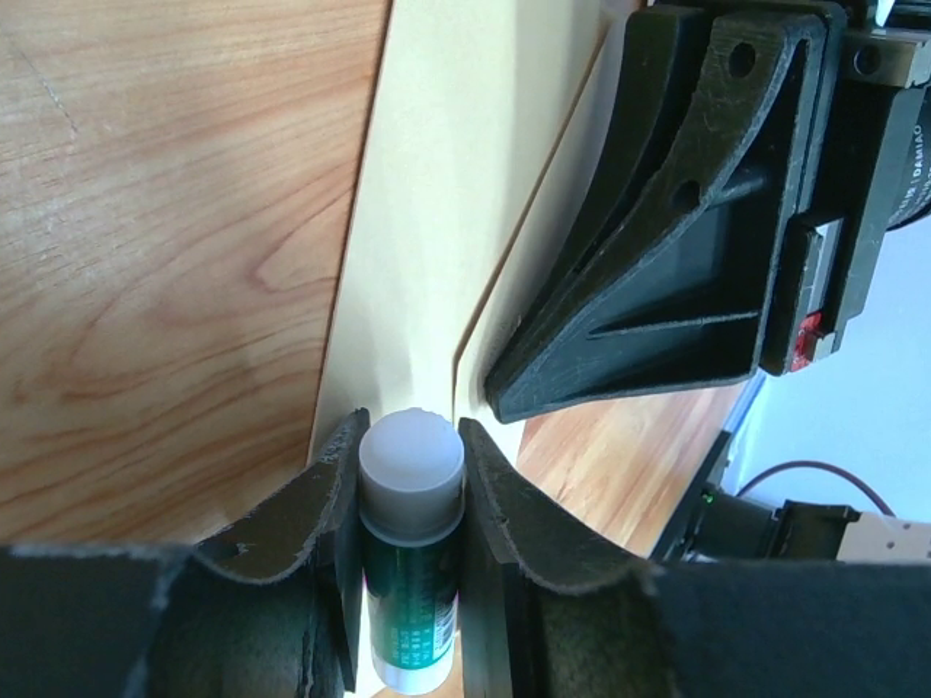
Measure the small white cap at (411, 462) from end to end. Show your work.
Real size ≈ 2.4 cm
Edge pixels: (411, 409), (411, 546)
Size in the image = 546 − 409 = 137 px
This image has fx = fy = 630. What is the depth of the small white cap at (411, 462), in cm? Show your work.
Distance = focal length × real size ÷ size in the image = 630 × 2.4 ÷ 137 = 11.0 cm
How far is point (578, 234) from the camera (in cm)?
18.8
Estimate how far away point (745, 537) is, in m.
0.542
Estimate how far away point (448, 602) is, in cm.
12.3
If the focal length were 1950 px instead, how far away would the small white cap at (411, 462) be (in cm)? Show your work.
Distance = focal length × real size ÷ size in the image = 1950 × 2.4 ÷ 137 = 34.2 cm
